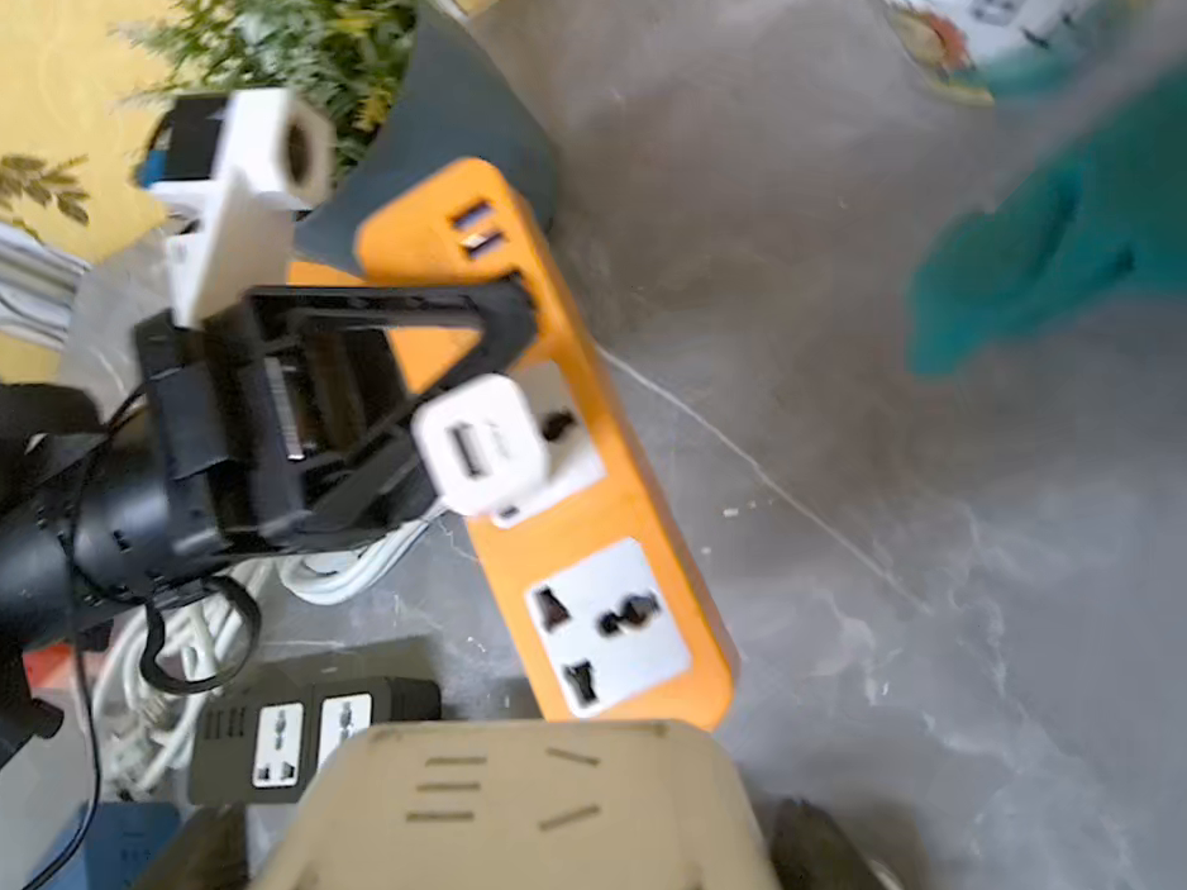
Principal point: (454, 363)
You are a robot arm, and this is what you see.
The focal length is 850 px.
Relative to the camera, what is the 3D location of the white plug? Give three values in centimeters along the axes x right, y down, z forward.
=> (-0.1, 1.7, 18.8)
